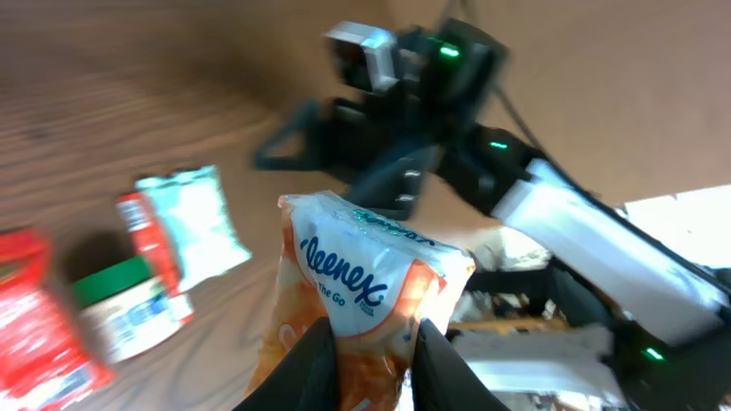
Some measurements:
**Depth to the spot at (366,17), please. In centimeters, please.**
81.5 centimeters

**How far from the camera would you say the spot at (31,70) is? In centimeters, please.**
36.8 centimeters

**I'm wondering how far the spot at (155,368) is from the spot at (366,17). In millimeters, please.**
758 millimeters

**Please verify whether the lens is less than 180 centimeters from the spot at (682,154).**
yes

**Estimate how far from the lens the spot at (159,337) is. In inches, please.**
13.5 inches

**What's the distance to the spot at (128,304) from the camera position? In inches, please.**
13.0 inches

